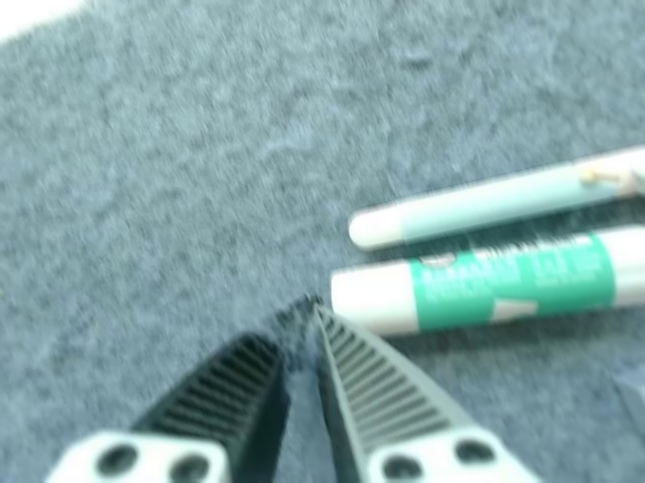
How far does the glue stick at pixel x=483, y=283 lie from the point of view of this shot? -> 114 millimetres.
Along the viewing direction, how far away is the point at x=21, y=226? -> 162 millimetres.
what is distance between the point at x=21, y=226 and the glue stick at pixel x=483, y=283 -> 155 millimetres.
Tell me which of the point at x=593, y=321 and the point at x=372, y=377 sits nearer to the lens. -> The point at x=372, y=377.
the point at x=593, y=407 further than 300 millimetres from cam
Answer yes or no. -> No.
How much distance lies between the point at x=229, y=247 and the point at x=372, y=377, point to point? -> 68 millimetres.
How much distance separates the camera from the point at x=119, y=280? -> 152 millimetres.
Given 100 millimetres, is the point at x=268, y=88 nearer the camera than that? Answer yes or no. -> No.
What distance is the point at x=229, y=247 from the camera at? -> 146 millimetres.
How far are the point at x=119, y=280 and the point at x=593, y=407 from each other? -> 146 millimetres.
